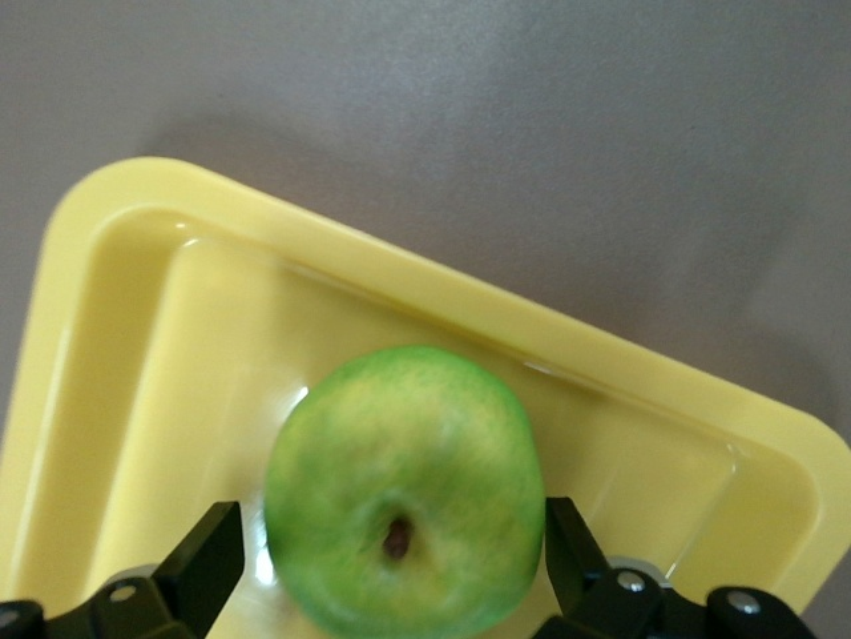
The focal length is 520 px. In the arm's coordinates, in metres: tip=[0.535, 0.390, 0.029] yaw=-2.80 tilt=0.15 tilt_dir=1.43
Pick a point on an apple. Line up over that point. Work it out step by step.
Apple: pixel (403, 498)
Where the gripper would land: (394, 509)
Gap right in the image ~ 0.007 m
Gap up in the image ~ 0.027 m
Image right, in the arm's axes = (cos(yaw), sin(yaw)) = (cos(-2.80), sin(-2.80)) = (-0.942, -0.335)
Image up, in the arm's axes = (-sin(yaw), cos(yaw)) = (0.335, -0.942)
Move = gap right * image right + gap up * image up = 0.007 * (-0.942, -0.335) + 0.027 * (0.335, -0.942) = (0.002, -0.028) m
Goal = tip + move = (0.535, 0.390) + (0.002, -0.028) = (0.537, 0.362) m
Distance to move = sqrt(0.002**2 + (-0.028)**2) = 0.028 m
Lined up already (within 0.02 m)? 0.028 >= 0.02, so no
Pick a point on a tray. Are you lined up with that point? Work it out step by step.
Tray: pixel (196, 298)
Where the gripper would land: (394, 509)
Gap right in the image ~ -0.070 m
Gap up in the image ~ 0.064 m
Image right, in the arm's axes = (cos(yaw), sin(yaw)) = (cos(-2.80), sin(-2.80)) = (-0.942, -0.335)
Image up, in the arm's axes = (-sin(yaw), cos(yaw)) = (0.335, -0.942)
Move = gap right * image right + gap up * image up = -0.070 * (-0.942, -0.335) + 0.064 * (0.335, -0.942) = (0.087, -0.037) m
Goal = tip + move = (0.535, 0.390) + (0.087, -0.037) = (0.622, 0.353) m
Distance to move = sqrt(0.087**2 + (-0.037)**2) = 0.095 m
Lined up (within 0.02 m)? 0.095 >= 0.02, so no
